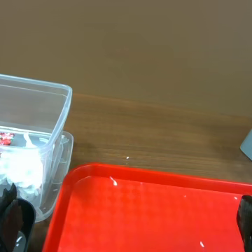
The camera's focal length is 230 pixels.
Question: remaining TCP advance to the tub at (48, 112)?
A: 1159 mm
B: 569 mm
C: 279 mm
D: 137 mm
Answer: C: 279 mm

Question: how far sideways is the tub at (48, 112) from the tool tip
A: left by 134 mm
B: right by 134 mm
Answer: A: left by 134 mm

